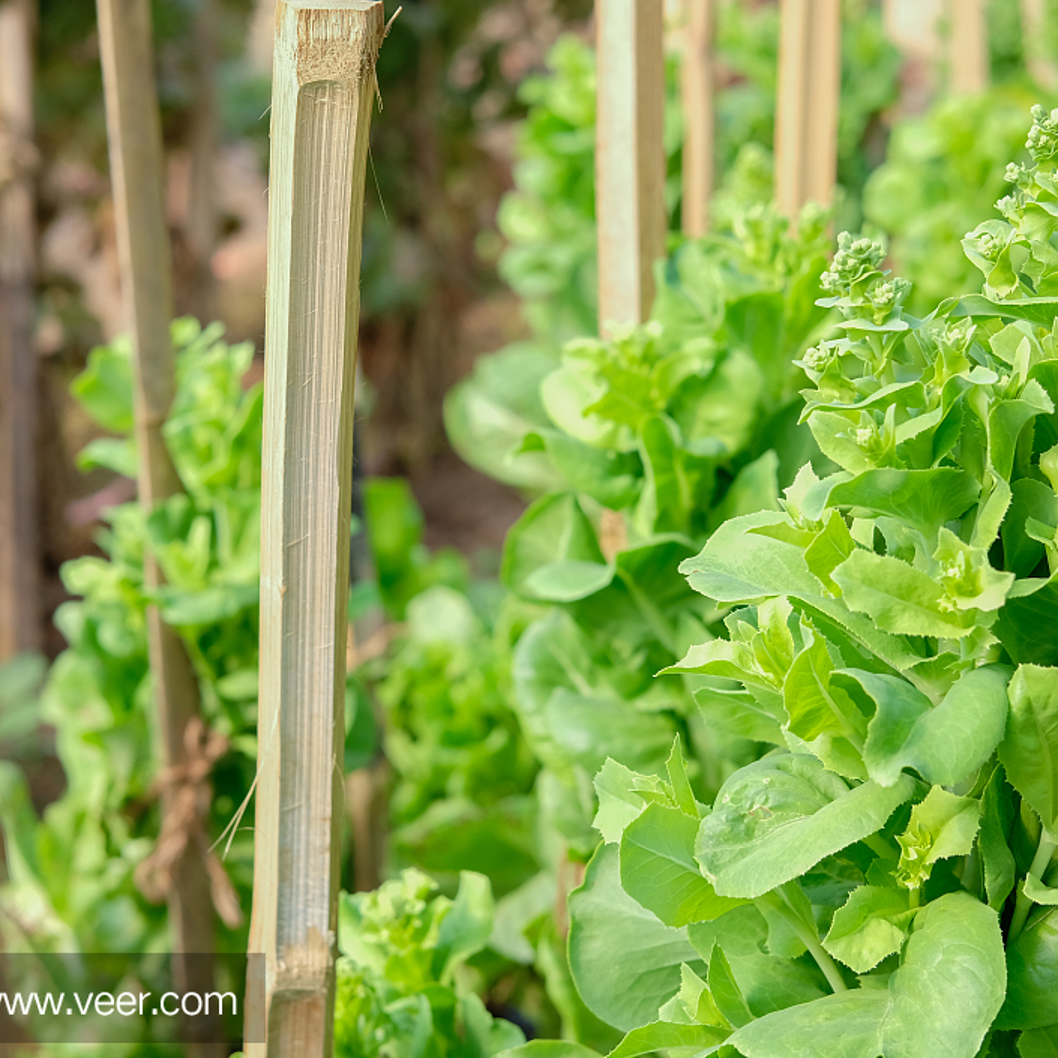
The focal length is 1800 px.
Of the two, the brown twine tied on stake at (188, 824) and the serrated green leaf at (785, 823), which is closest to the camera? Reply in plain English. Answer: Between the serrated green leaf at (785, 823) and the brown twine tied on stake at (188, 824), the nearer to the camera turns out to be the serrated green leaf.
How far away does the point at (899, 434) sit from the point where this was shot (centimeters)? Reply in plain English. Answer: From where the picture was taken, the point at (899, 434) is about 51.2 centimetres away.
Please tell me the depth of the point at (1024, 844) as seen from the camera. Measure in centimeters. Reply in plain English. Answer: From where the picture was taken, the point at (1024, 844) is about 53.7 centimetres away.
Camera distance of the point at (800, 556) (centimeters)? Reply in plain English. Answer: The point at (800, 556) is at a depth of 52.7 centimetres.
